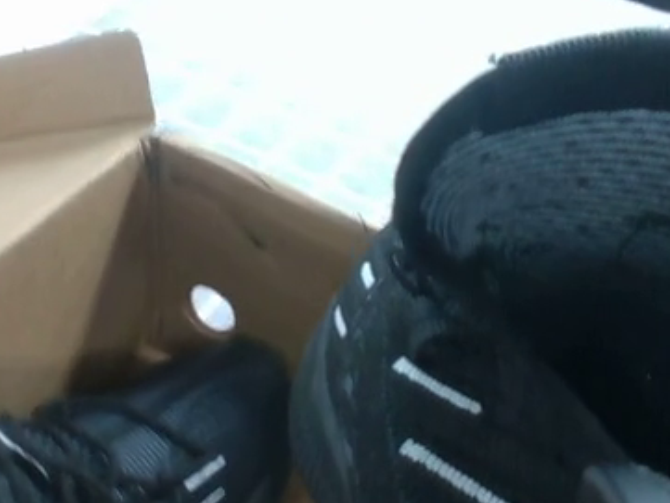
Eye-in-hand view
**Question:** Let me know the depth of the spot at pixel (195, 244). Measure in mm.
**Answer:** 512

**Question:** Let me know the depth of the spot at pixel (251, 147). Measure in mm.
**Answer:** 702

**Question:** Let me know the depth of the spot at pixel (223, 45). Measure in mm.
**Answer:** 783

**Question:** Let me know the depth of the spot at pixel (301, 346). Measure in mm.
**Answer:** 513

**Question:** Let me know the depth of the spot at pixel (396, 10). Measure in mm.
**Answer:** 841

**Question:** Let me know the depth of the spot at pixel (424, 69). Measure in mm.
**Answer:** 786

